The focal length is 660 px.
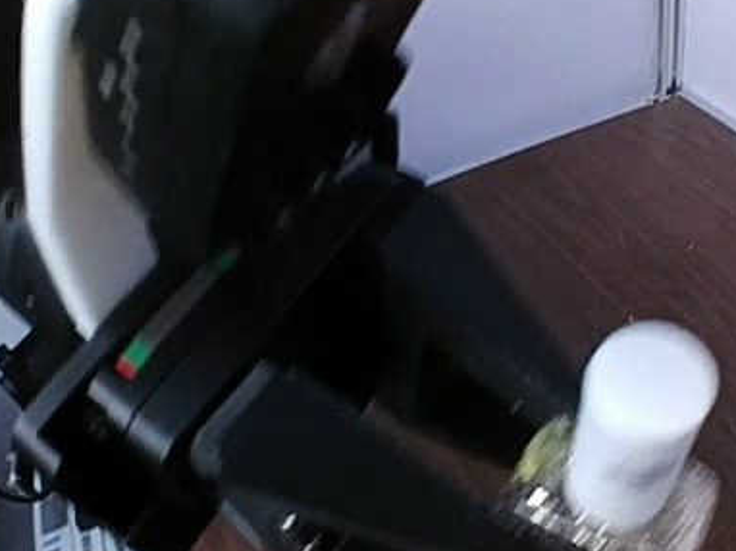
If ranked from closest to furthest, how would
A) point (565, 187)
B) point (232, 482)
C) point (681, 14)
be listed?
point (232, 482), point (565, 187), point (681, 14)

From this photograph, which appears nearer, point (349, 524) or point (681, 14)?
point (349, 524)

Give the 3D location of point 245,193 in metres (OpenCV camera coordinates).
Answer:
(-0.013, -0.009, 0.069)

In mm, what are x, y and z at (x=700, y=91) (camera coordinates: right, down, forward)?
(424, -245, 749)

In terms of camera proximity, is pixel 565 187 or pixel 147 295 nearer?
pixel 147 295

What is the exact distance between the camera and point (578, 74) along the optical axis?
0.760 m

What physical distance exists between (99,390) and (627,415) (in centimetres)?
7.8

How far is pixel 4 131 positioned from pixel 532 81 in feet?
2.314

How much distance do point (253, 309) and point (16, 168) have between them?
0.244 feet

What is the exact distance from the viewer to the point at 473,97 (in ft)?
2.388

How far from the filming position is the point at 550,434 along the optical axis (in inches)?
4.12

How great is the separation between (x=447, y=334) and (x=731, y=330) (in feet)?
1.522

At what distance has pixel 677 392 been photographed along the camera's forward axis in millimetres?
68

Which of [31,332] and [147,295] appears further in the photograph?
[31,332]

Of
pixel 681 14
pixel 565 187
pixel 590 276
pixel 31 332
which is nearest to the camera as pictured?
pixel 31 332

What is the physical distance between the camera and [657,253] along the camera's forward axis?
1.845 ft

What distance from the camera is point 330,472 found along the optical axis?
0.095m

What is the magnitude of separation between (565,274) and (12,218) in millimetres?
501

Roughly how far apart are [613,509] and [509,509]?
0.066 ft

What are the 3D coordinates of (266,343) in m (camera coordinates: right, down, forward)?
(-0.016, 0.011, 0.104)

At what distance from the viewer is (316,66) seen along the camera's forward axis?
58 millimetres

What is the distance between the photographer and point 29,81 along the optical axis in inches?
2.50

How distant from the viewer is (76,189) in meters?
0.082
